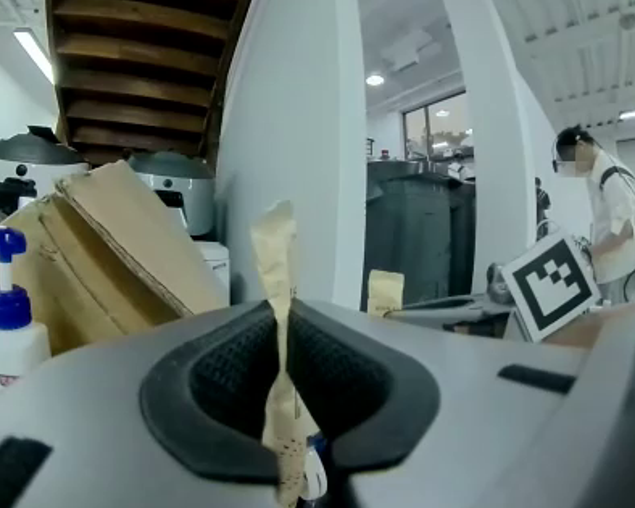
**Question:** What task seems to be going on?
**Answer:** Gripping a strip of tan material

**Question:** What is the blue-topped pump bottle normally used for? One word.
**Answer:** Dispensing

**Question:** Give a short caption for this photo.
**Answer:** Gripper's view of an indoor workspace

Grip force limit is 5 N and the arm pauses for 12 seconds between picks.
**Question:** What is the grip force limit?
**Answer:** 5 N

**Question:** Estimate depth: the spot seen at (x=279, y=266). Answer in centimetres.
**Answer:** 11.5

